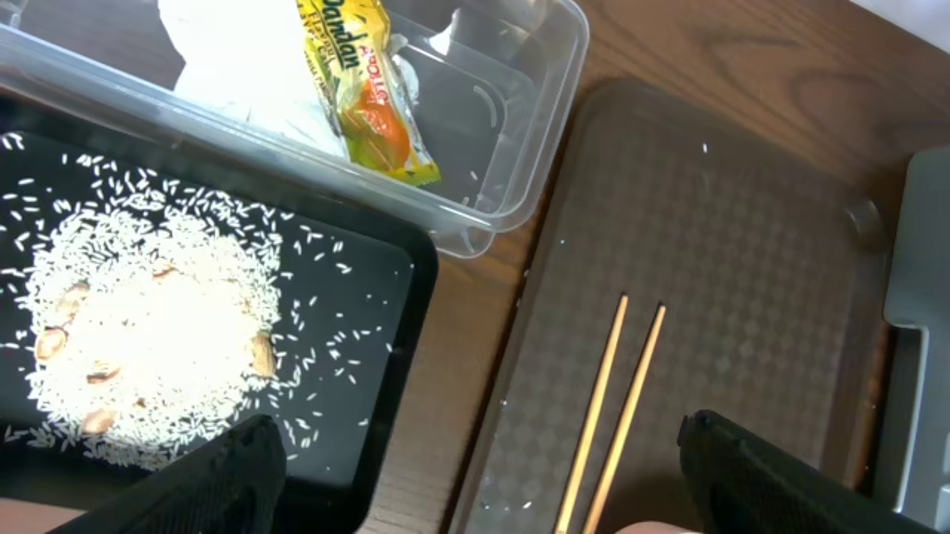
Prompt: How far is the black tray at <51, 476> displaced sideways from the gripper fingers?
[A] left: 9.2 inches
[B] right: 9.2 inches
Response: [A]

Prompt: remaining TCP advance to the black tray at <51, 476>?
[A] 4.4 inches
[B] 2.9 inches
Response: [A]

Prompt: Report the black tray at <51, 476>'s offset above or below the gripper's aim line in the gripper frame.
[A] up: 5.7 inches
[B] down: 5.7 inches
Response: [B]

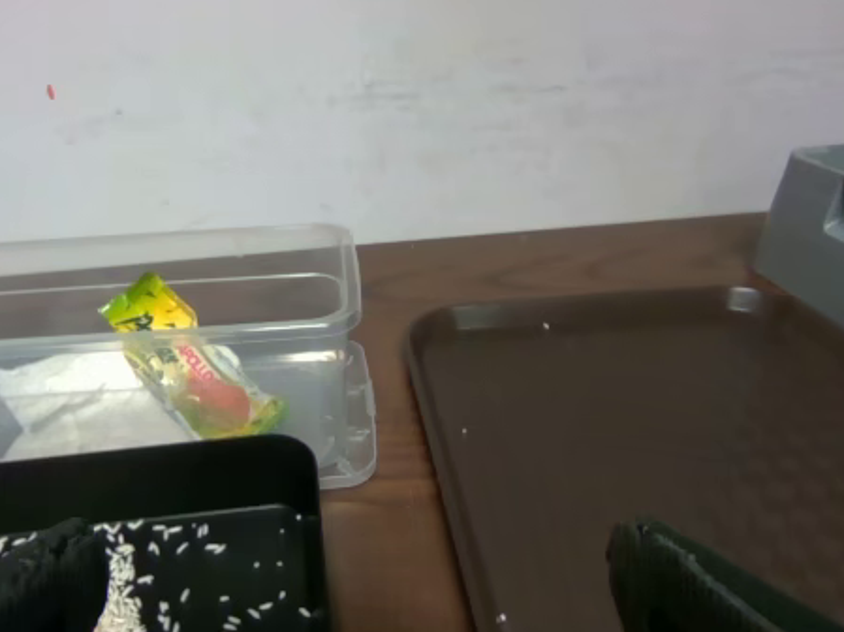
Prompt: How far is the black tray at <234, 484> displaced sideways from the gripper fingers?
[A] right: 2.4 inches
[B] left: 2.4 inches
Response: [B]

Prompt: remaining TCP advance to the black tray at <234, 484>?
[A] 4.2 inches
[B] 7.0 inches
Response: [B]

